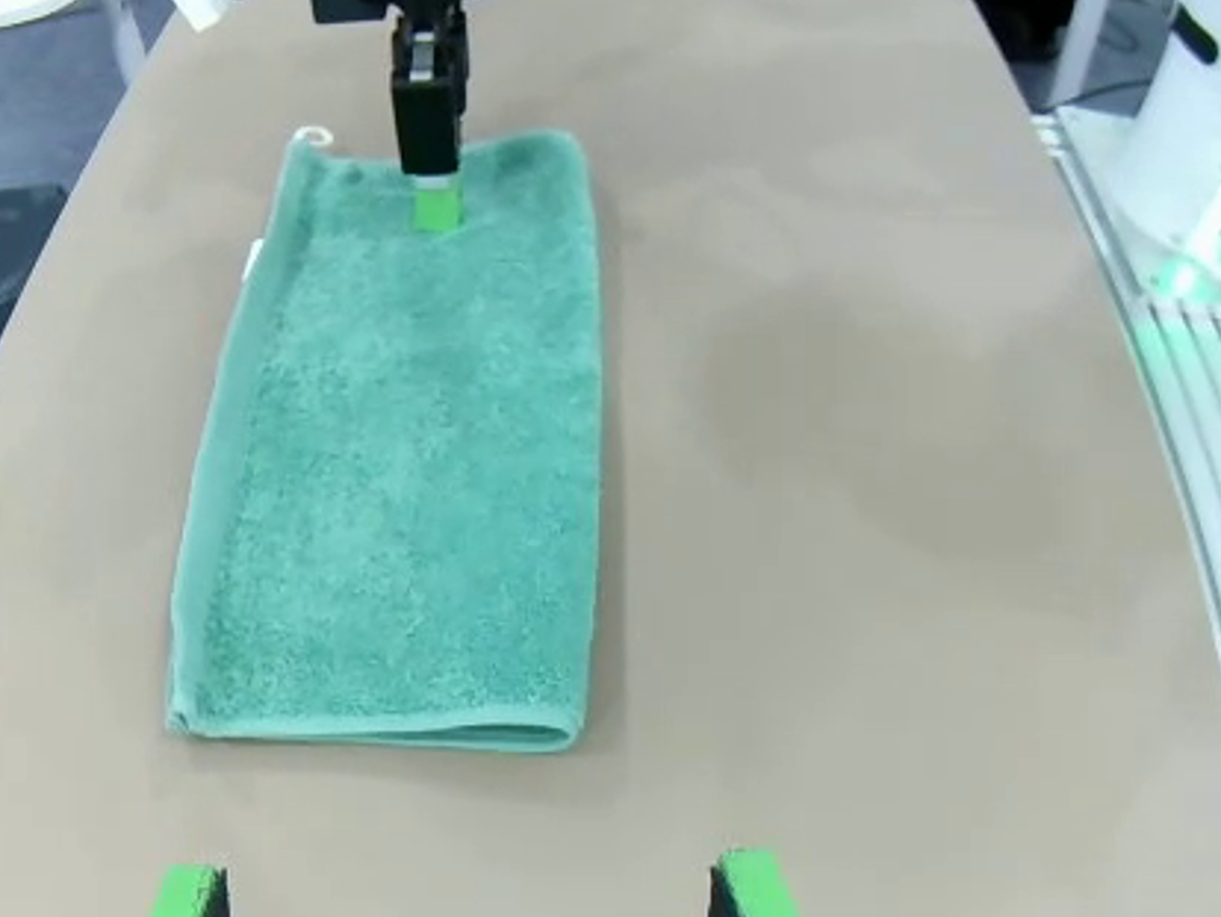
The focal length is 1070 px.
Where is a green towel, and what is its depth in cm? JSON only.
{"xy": [387, 576], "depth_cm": 42.5}
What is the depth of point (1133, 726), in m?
0.372
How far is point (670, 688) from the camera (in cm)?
40.1
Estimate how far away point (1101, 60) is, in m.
1.962
